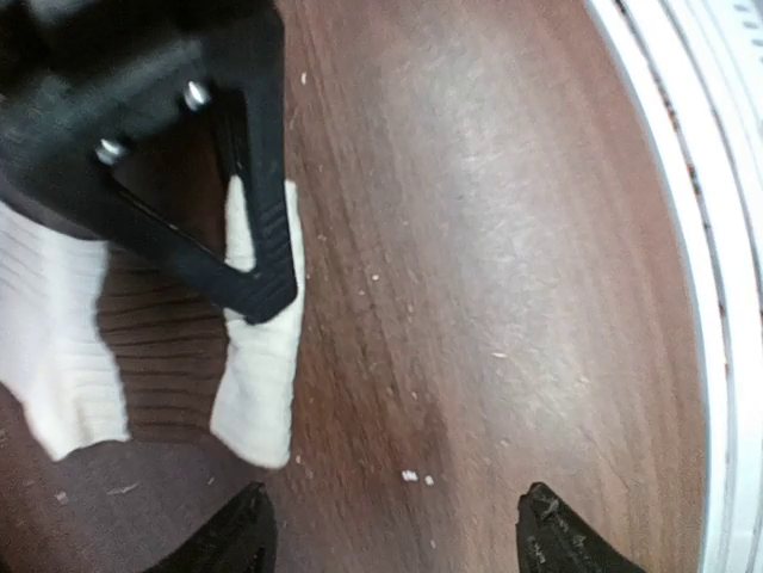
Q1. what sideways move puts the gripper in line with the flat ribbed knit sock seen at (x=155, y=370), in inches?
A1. 3.4 inches to the left, roughly.

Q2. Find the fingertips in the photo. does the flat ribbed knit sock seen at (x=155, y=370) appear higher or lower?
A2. In the photo, the flat ribbed knit sock seen at (x=155, y=370) appears higher than the fingertips.

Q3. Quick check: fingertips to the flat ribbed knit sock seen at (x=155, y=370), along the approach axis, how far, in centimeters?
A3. I'd say 3.9 centimeters.

